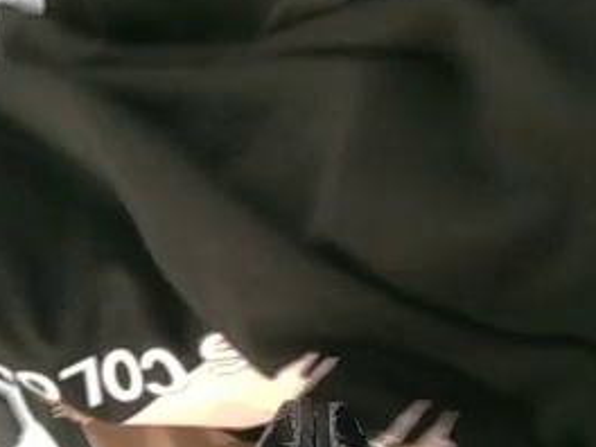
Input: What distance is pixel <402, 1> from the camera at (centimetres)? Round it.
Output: 17 cm.
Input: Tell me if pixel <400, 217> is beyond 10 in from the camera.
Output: No.
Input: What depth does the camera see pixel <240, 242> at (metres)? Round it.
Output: 0.17 m.
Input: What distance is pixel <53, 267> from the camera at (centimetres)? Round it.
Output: 20 cm.
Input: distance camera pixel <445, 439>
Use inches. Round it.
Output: 6 in.
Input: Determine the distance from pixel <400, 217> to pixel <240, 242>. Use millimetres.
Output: 33 mm.
